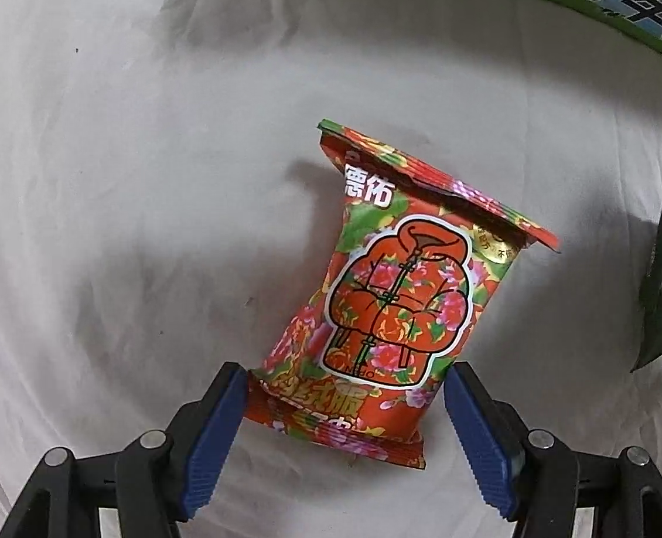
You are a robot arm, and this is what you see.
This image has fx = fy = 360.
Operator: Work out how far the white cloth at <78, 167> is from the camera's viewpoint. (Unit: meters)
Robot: Roughly 0.121m.
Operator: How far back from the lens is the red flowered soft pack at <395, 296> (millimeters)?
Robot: Roughly 101mm.
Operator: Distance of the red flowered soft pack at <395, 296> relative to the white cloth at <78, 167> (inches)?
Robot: Roughly 5.4in.
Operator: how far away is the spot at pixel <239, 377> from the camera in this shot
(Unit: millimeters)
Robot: Roughly 102mm.
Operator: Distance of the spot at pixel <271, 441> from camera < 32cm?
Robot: Yes.
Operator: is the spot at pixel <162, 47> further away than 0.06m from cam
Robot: Yes.
